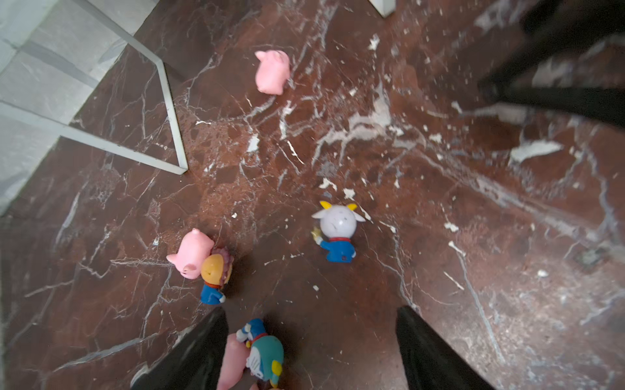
In pixel coordinates with the origin at the top-left and y increasing downward, which has the smaller y value: the rounded pink pig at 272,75 or the white-headed figurine at 337,217? The rounded pink pig
Trimming the image upward from its lower edge, which of the rounded pink pig or the white-headed figurine at 337,217 is the last to be trimmed off? The rounded pink pig
